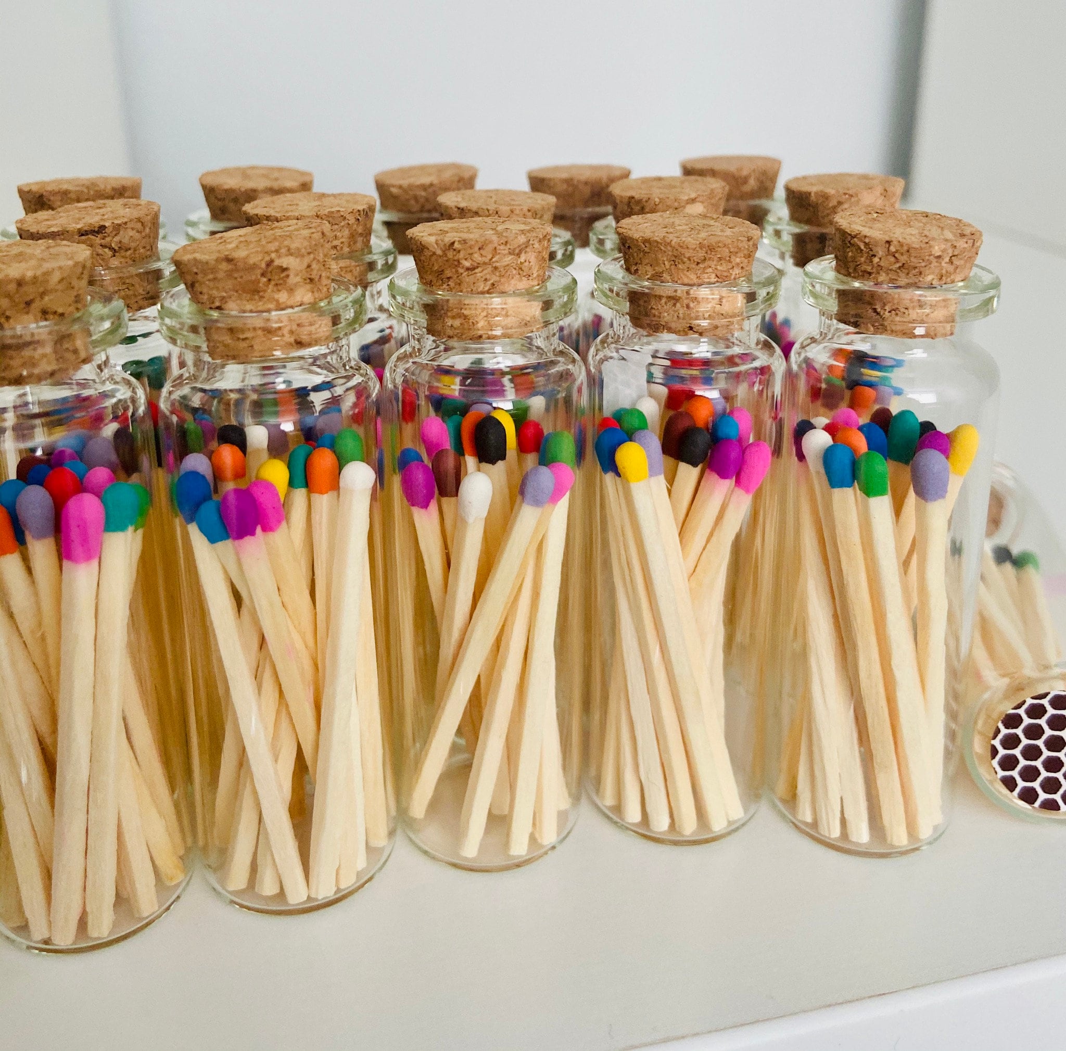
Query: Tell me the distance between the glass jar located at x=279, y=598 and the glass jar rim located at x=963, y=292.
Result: I'd say 8.6 cm.
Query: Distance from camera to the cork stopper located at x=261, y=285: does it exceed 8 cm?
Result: yep
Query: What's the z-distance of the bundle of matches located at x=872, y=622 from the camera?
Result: 18.2 cm from the camera.
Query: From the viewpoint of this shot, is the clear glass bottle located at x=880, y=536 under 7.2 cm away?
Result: nope
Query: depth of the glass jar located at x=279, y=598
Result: The glass jar located at x=279, y=598 sits about 17.0 cm away.
